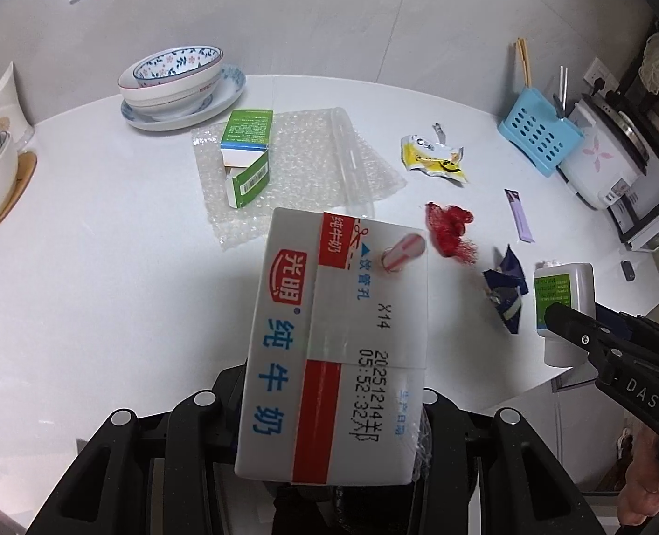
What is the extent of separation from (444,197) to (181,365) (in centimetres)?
35.1

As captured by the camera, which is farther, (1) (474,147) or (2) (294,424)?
(1) (474,147)

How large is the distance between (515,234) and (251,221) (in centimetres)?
35.2

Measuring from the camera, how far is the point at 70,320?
7.58 inches

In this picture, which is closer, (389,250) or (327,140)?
(389,250)

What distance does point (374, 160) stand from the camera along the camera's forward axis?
13.82 inches

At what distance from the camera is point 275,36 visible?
0.354m

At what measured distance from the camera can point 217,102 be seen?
35.5cm

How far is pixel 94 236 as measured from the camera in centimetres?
23.6

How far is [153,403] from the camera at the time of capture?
0.604 feet

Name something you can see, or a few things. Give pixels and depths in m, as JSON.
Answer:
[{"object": "white worktop", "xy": [107, 260], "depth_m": 0.228}, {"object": "white milk carton", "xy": [340, 339], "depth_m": 0.067}]

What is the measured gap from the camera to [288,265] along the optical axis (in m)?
0.070

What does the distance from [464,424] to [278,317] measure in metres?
0.059

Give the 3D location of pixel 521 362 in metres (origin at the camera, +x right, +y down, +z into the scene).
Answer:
(0.220, 0.105, 0.261)

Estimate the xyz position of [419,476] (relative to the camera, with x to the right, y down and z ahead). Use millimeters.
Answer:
(22, 49, 52)

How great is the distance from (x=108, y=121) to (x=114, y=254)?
0.283 m

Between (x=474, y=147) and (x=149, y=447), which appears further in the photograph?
(x=474, y=147)

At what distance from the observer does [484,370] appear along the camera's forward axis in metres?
0.250
